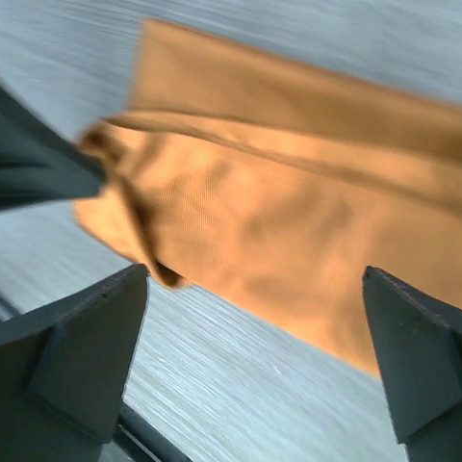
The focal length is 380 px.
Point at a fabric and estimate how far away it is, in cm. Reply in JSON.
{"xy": [270, 175], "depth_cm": 21.9}
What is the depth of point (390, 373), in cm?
11.8
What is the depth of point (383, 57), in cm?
18.5
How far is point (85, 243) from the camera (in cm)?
29.9
